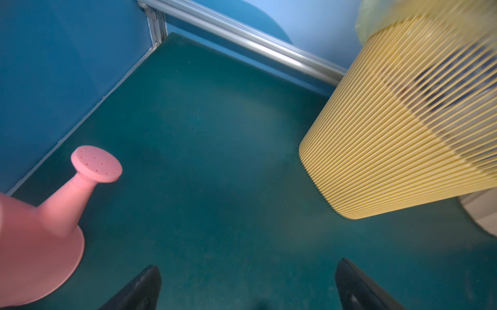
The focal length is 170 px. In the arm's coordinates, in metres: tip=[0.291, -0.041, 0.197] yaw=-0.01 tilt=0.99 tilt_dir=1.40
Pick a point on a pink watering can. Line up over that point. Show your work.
Pink watering can: pixel (42, 239)
Going straight down, the gripper lands at: (211, 274)
Error right in the image ≈ -0.174 m
Error up in the image ≈ 0.028 m
Image right, in the arm's axes = (cos(yaw), sin(yaw)) = (cos(-0.01), sin(-0.01)) = (1.000, -0.010)
Image up, in the arm's axes = (-sin(yaw), cos(yaw)) = (0.010, 1.000)
Move = error right × image right + error up × image up = -0.174 × (1.000, -0.010) + 0.028 × (0.010, 1.000) = (-0.174, 0.030) m
Goal = tip + move = (0.291, -0.041) + (-0.174, 0.030) = (0.117, -0.011) m
Distance to move = √((-0.174)² + 0.030²) = 0.177 m
Lined up to begin with (within 0.02 m)? 0.177 ≥ 0.02, so no
